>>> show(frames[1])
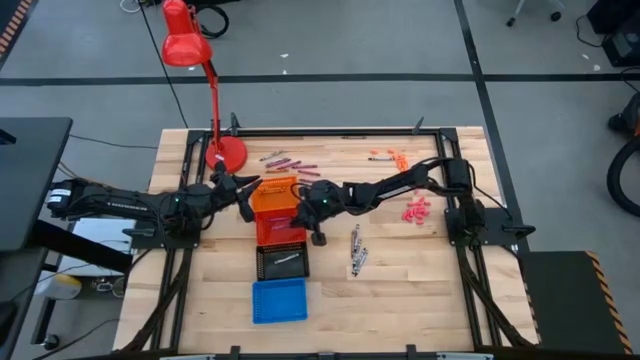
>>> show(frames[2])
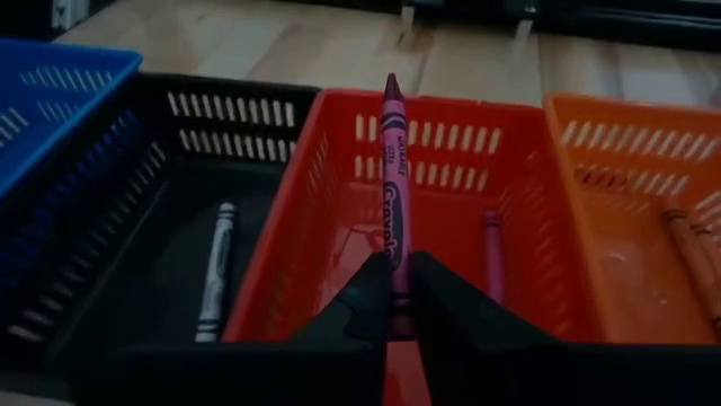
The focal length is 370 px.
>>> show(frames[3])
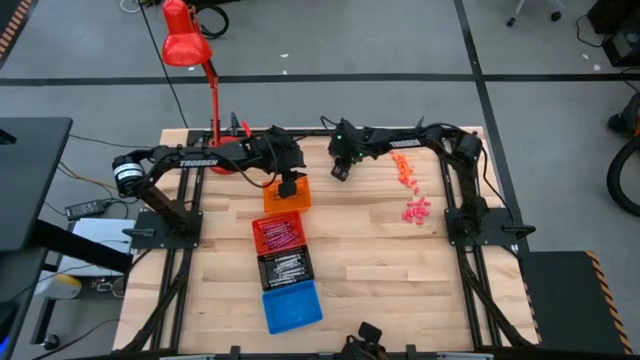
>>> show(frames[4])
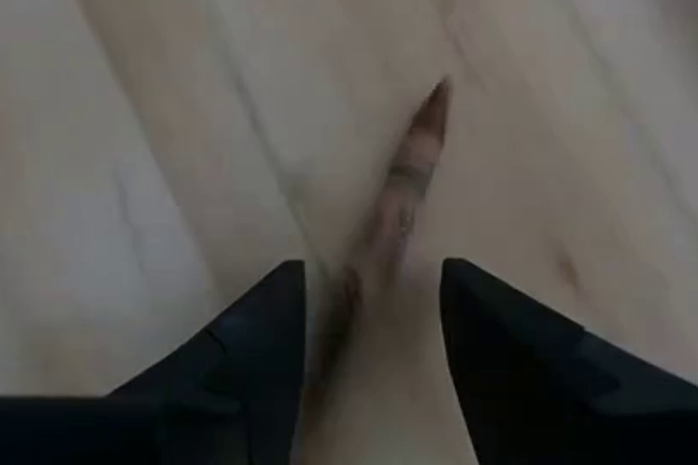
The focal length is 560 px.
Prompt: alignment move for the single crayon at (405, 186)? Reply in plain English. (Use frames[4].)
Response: Adjust 0.7 cm right and 1.5 cm up.

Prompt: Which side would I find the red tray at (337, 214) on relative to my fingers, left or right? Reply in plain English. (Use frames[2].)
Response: That's left.

